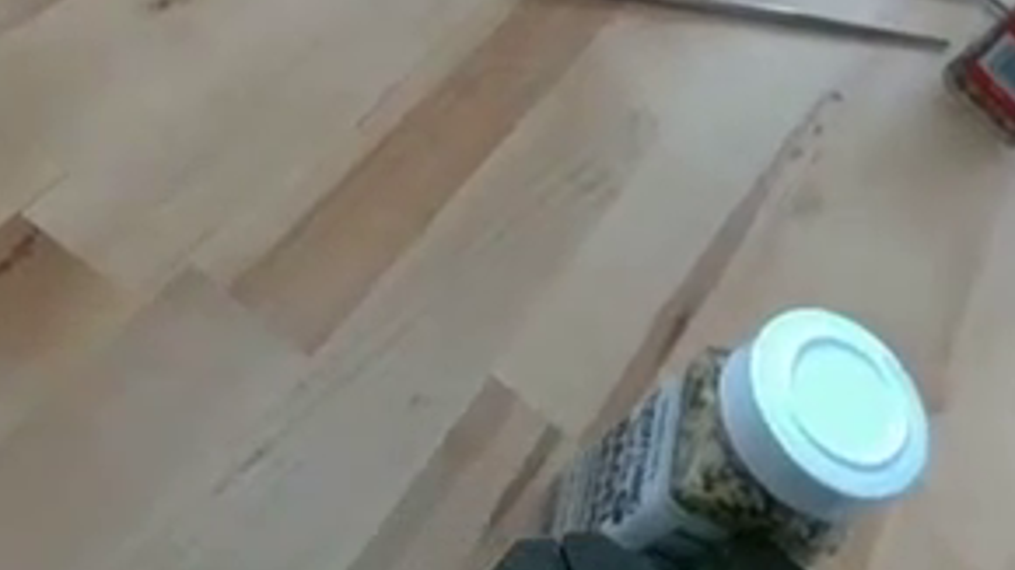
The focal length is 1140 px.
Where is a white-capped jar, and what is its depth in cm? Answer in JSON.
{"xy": [771, 438], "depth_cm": 23.0}
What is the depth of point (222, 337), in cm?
31.6
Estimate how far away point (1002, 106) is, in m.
0.494
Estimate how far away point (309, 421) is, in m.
0.314
